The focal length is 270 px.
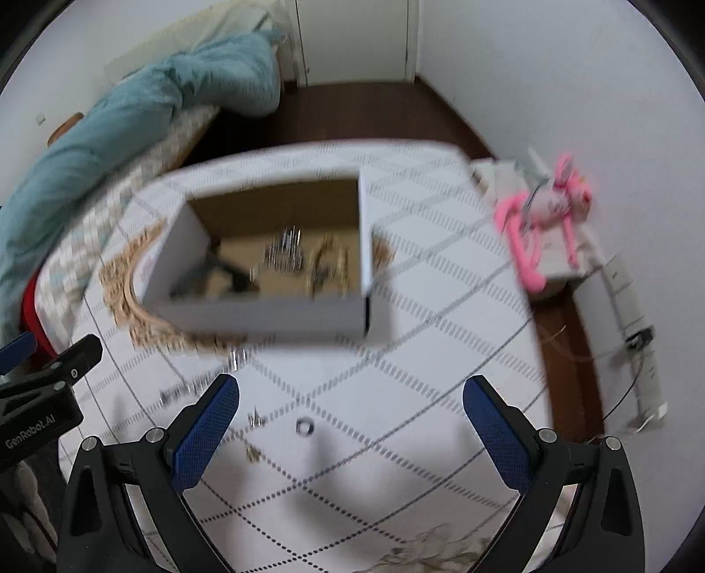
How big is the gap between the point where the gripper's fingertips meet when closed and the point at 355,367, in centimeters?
8.3

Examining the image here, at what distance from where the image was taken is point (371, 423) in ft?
0.619

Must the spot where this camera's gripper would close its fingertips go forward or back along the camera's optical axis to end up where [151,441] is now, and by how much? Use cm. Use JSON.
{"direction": "back", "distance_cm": 7.3}

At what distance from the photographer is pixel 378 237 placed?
0.271m

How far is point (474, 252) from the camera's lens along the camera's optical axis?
25.7 cm

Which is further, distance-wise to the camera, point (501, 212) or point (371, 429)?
point (501, 212)

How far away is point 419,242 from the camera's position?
0.266 m

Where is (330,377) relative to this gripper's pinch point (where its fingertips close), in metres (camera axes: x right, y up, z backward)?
(-0.017, -0.024, -0.078)

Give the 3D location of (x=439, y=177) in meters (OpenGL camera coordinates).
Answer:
(0.116, 0.160, -0.317)

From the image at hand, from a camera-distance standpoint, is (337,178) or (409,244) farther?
(409,244)

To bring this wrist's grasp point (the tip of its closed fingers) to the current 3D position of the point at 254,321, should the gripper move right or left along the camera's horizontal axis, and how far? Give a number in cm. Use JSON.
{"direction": "left", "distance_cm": 7.3}

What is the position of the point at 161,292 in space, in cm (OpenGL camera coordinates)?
(-16.0, 0.7, -19.0)

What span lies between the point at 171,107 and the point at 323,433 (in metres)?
0.758

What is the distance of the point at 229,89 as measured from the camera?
617mm

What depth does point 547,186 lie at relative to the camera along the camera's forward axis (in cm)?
54.1

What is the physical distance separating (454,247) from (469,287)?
0.048 m

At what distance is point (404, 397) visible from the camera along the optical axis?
197mm

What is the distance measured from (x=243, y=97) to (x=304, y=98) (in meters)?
1.023

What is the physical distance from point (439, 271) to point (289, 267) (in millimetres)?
143

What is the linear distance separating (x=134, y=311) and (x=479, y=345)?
0.364 meters

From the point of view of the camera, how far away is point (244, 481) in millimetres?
167

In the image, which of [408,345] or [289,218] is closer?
[408,345]

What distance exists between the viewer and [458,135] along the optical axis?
118.4cm

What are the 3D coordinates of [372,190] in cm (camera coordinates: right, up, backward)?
(2.6, 13.1, -30.7)

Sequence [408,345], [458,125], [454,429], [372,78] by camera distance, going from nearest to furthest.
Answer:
[454,429] → [408,345] → [458,125] → [372,78]

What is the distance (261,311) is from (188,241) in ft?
0.433

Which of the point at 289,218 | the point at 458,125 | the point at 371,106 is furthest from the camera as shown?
the point at 371,106
